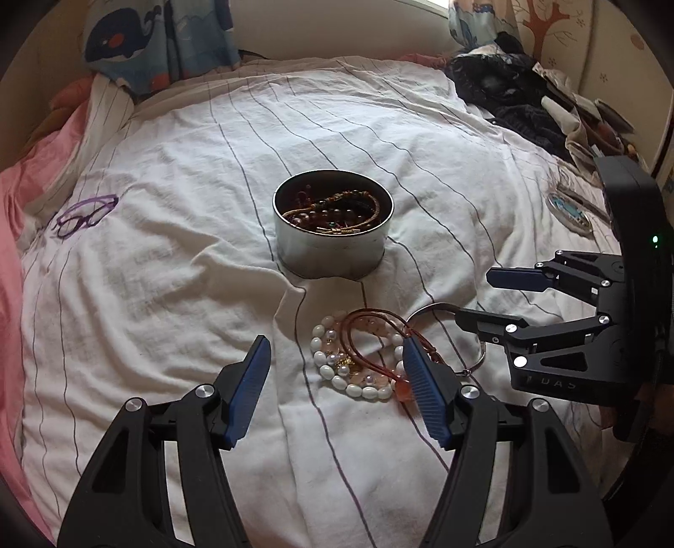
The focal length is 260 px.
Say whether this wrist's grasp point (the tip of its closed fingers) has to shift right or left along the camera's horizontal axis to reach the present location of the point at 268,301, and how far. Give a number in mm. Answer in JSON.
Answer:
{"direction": "left", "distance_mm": 43}

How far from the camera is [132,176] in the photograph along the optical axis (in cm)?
28.4

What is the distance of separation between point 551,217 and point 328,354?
0.378 meters

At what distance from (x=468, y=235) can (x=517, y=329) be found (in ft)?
0.420

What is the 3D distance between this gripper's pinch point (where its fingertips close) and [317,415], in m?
0.044

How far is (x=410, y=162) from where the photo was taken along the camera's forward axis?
0.310 metres

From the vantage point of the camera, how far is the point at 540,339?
4.18 inches

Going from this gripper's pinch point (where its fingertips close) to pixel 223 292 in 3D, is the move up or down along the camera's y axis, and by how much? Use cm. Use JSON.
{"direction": "up", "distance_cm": 2.2}

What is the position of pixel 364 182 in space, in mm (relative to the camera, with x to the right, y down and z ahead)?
(27, -85, 230)

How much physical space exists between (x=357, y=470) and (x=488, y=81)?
3.183 ft

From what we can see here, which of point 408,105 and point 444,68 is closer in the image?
point 408,105

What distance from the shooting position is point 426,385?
0.280ft

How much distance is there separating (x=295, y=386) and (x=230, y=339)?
0.170ft

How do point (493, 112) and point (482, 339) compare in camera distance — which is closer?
point (482, 339)

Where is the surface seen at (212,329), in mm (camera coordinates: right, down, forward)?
(-82, 36, 158)

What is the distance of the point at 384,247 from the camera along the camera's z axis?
21.7cm

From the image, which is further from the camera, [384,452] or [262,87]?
[262,87]

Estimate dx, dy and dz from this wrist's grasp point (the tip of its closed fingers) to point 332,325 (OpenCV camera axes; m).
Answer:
(-0.001, 0.000, 0.046)

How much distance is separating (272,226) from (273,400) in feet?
0.521

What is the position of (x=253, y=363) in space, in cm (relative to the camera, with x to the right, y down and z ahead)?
(-3.3, 3.6, 9.6)

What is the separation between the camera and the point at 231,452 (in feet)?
0.352

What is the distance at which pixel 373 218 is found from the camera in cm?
21.4

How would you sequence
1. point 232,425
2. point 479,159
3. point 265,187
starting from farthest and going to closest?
point 479,159
point 265,187
point 232,425

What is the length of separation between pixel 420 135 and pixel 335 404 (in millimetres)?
418

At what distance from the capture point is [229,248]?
0.188 metres

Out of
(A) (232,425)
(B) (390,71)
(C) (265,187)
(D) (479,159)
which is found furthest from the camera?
(B) (390,71)

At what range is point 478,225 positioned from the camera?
9.49 inches
